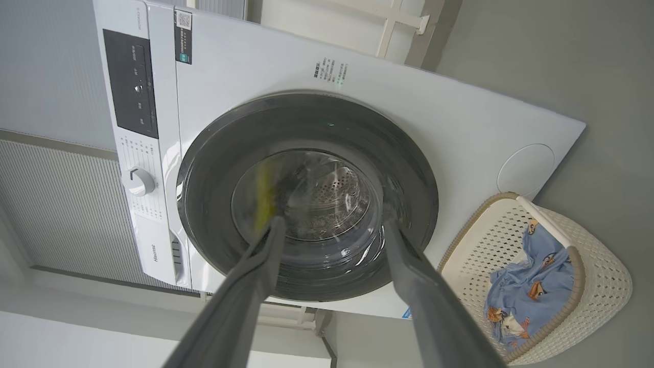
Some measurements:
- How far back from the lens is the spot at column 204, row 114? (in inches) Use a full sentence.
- In camera coordinates, the spot at column 204, row 114 has a depth of 15.3 inches.
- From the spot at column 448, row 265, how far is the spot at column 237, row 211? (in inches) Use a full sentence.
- The vector from the spot at column 448, row 265 to the spot at column 237, row 211 has a length of 18.2 inches.
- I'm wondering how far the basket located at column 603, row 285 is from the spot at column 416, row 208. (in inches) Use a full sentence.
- Going straight from the spot at column 416, row 208 to the basket located at column 603, row 285 covers 9.9 inches.
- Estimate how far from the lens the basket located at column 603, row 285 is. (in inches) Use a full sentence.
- The camera is separated from the basket located at column 603, row 285 by 11.5 inches.
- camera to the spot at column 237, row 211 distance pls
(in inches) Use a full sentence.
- Seen from the camera, the spot at column 237, row 211 lies at a depth of 19.7 inches.
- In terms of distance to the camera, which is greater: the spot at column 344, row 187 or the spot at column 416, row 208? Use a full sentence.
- Ranking the spot at column 344, row 187 and the spot at column 416, row 208 by depth, the farther comes out as the spot at column 344, row 187.
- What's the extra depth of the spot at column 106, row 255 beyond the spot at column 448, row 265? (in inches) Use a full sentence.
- Along the viewing axis, the spot at column 106, row 255 lies beyond the spot at column 448, row 265 by 41.5 inches.
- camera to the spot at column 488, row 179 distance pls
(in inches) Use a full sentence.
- Looking through the camera, the spot at column 488, row 179 is about 18.0 inches away.
